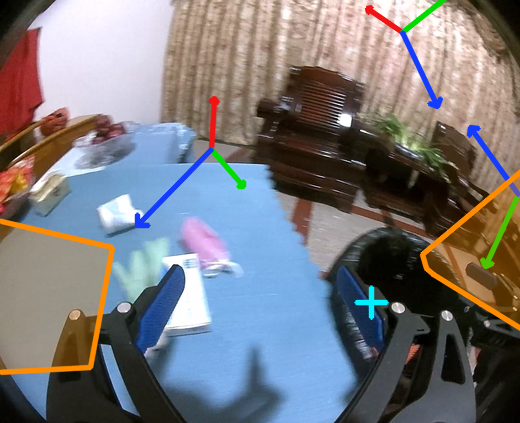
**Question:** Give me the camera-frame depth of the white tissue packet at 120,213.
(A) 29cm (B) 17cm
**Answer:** A

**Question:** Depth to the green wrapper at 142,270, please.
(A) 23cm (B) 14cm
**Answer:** A

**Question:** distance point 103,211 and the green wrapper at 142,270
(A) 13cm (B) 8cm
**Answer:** A

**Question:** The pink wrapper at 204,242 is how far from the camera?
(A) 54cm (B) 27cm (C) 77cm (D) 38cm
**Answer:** B

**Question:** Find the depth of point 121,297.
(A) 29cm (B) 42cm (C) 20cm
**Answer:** C

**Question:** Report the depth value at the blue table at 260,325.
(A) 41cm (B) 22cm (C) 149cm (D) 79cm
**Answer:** B

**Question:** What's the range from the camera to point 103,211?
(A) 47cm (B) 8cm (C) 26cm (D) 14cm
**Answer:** C

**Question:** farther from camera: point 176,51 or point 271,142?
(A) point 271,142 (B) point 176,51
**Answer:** B

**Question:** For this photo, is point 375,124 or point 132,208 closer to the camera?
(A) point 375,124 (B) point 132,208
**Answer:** B

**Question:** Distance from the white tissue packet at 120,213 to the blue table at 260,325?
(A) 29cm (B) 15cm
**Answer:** A

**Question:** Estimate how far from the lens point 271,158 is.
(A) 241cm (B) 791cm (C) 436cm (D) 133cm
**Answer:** D

